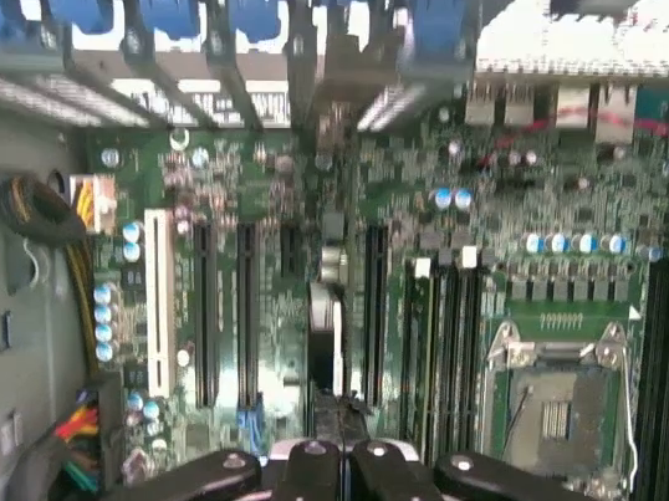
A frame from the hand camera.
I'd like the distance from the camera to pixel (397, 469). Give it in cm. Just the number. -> 9.8
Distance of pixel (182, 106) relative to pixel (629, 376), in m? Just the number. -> 0.250
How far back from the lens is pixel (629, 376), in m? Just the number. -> 0.254
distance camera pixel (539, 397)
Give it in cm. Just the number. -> 25.0
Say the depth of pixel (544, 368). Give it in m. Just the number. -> 0.248
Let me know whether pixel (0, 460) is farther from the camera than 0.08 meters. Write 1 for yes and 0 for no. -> 1
